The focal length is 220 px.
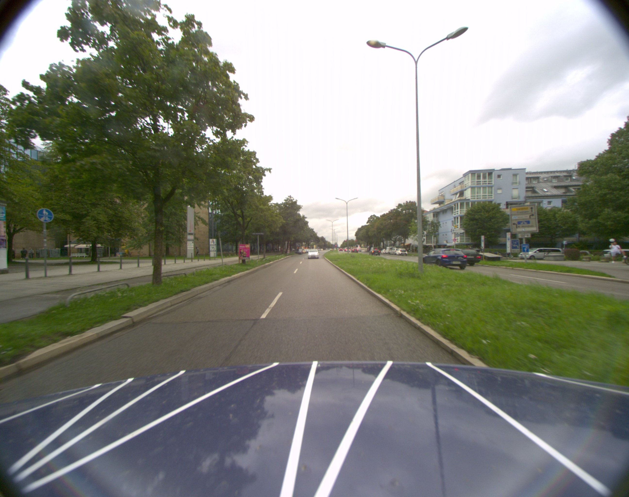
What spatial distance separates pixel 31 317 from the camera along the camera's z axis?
5.27 m

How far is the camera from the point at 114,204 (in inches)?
891

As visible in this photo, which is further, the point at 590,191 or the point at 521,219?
the point at 590,191

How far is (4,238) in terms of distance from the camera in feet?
40.8

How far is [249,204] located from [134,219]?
580 inches

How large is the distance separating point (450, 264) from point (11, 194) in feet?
89.8

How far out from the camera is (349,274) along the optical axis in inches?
493

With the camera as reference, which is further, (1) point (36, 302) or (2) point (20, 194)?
(2) point (20, 194)

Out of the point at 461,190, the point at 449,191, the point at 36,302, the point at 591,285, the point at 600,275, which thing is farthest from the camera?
the point at 449,191

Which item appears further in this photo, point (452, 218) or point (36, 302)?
point (452, 218)

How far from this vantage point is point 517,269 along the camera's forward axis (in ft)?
51.3

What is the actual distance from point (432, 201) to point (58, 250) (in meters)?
79.6

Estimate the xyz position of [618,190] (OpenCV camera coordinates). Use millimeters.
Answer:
(34588, -6868, 25189)

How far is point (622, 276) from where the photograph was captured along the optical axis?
1132 cm

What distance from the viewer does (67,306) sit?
532 centimetres

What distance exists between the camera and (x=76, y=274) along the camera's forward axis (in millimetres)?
12042

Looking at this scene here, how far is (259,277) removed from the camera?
43.5 ft

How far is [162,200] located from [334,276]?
931 centimetres

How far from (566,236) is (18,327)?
68.0m

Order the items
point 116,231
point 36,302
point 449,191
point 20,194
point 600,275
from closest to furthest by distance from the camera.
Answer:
point 36,302, point 600,275, point 20,194, point 116,231, point 449,191

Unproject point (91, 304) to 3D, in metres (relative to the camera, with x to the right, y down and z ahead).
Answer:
(-6.04, 1.45, 5.94)

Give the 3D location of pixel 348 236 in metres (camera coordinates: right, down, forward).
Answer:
(5.77, -2.52, 39.12)

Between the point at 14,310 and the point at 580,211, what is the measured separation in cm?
4643
